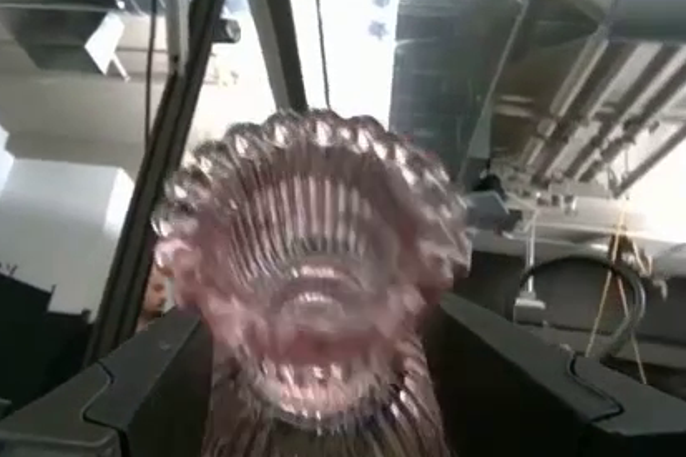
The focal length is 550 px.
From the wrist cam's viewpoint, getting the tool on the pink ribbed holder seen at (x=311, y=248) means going up.
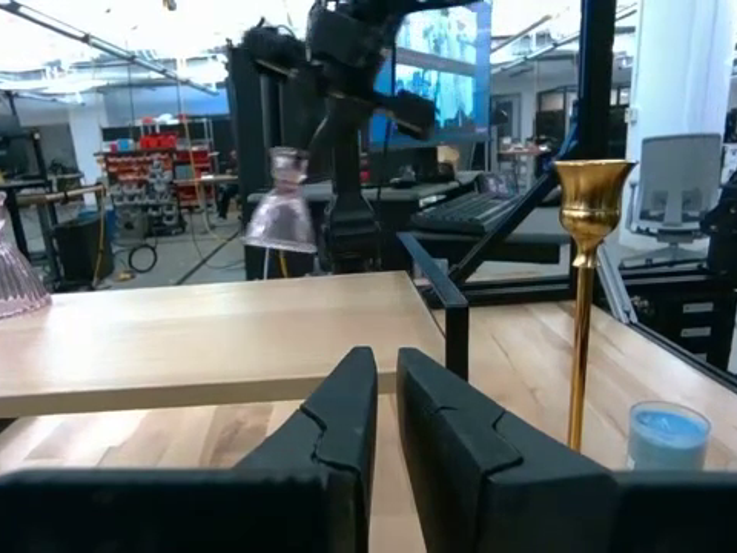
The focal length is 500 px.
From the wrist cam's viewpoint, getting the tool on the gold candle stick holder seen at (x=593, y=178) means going up.
